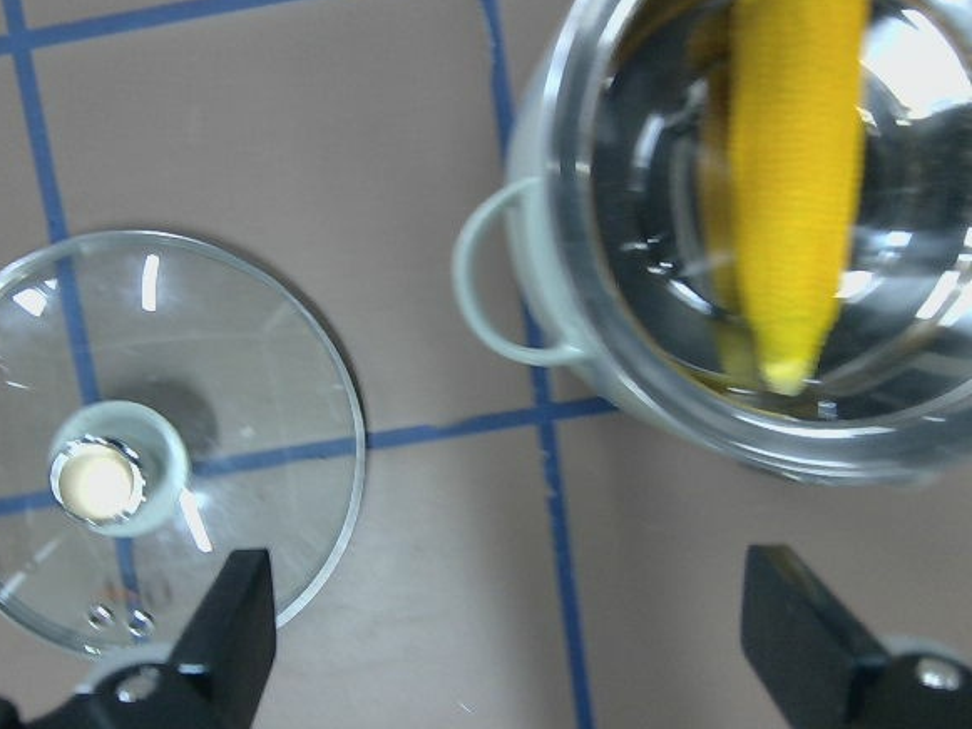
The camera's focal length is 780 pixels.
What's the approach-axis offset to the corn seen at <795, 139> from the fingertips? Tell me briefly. 17.6 cm ahead.
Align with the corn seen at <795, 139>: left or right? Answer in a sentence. Pretty sure it's right.
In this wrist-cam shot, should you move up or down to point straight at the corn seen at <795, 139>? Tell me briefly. Up.
